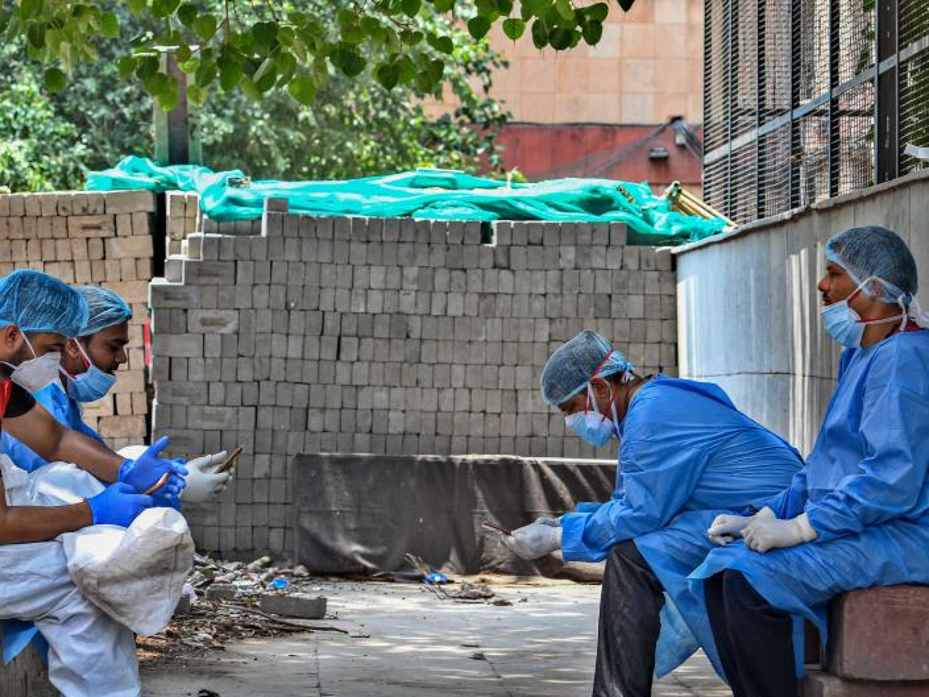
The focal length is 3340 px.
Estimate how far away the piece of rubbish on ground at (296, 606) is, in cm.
1759.4
